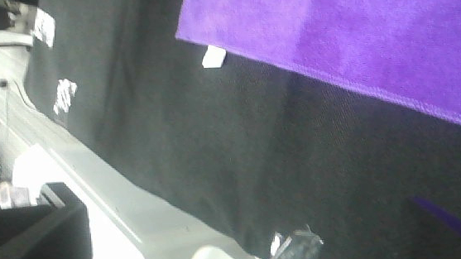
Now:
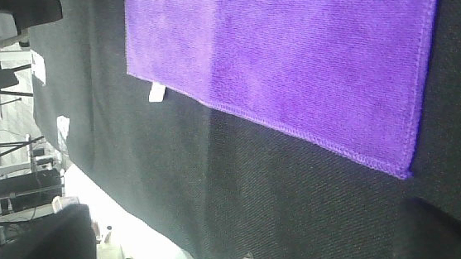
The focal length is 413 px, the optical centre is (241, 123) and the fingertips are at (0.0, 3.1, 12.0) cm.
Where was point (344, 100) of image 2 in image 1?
out of view
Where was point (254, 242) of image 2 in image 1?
[316, 214]
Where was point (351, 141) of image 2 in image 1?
out of view
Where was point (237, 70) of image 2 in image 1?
[330, 36]
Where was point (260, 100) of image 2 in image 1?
[355, 66]
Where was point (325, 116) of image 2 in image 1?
[438, 82]
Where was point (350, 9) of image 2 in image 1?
out of view
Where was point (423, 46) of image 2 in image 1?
out of view
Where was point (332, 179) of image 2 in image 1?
[432, 146]
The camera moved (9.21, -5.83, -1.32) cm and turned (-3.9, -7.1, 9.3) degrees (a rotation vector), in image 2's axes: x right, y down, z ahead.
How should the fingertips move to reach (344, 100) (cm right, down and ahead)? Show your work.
Match in image 1: out of view, so can't triangulate
Estimated depth ~ 23.5 cm
Right of the camera = (x - centre x) * depth / focal length = (344 - 241) * 23.5 / 413 = 5.9 cm
Down from the camera = (y - centre y) * depth / focal length = (100 - 123) * 23.5 / 413 = -1.3 cm
Offset = (right, down, depth) - fingertips = (5.9, -1.3, 23.5) - (0.0, 3.1, 12.0) = (5.9, -4.4, 11.5) cm
Would closing now pinch that exact spot? no
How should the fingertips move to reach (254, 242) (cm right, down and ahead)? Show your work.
Match in image 1: (316, 214)
Lens distortion: small
Corrected for the turn = (316, 214) rotated by (3.9, 7.1, -9.3) degrees = (381, 170)
Parallax in x = 381 - 254 = 127 px
Pixels from centre = 381 - 241 = 140 px
Depth = (focal length * move right - pixels from centre * move ahead) / parallax = (413 * 9.21 - 140 * (-1.32)) / 127 = (3803.73 - (-184.8)) / 127 = 3988.53 / 127 = 31.4 cm
Right of the camera = (x - centre x) * depth / focal length = (254 - 241) * 31.4 / 413 = 1.0 cm
Down from the camera = (y - centre y) * depth / focal length = (242 - 123) * 31.4 / 413 = 9.0 cm
Offset = (right, down, depth) - fingertips = (1.0, 9.0, 31.4) - (0.0, 3.1, 12.0) = (1.0, 5.9, 19.4) cm
Would closing now pinch that exact spot? no
